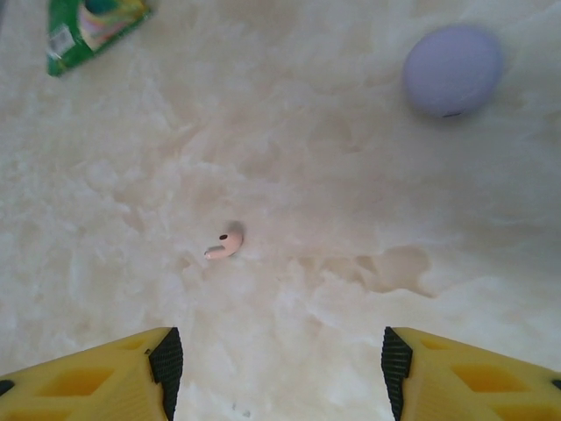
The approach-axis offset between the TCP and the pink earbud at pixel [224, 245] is 5.2in.
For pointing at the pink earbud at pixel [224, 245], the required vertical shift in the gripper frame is down.
